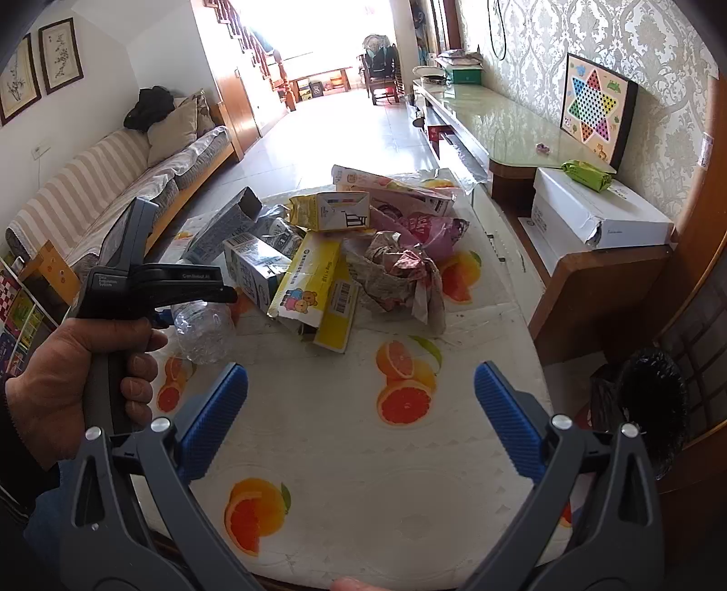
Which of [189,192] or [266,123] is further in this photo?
[266,123]

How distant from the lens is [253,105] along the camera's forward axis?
2361 mm

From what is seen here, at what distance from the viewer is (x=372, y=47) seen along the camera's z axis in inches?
89.98

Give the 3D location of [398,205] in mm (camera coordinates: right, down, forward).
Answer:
(46, -97, 331)

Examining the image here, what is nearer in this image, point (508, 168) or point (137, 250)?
point (137, 250)

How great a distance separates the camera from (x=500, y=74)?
985mm

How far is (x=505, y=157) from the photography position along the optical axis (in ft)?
1.781

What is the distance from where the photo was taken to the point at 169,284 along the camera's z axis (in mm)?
165

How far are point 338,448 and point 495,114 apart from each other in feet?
3.514

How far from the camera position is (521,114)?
0.779 m

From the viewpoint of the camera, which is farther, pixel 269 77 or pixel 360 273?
pixel 269 77

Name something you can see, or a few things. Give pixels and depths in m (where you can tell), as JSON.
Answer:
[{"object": "bag-lined bin", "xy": [654, 408]}, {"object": "table", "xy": [363, 477], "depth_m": 0.165}]

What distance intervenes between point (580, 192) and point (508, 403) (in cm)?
54.0

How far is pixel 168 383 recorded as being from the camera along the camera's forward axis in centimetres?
24.0

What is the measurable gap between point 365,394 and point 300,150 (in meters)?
2.121

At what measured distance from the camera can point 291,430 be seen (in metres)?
0.197

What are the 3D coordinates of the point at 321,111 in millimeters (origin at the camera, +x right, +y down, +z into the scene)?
(-486, -2110, 2906)

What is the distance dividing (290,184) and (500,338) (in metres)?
1.536
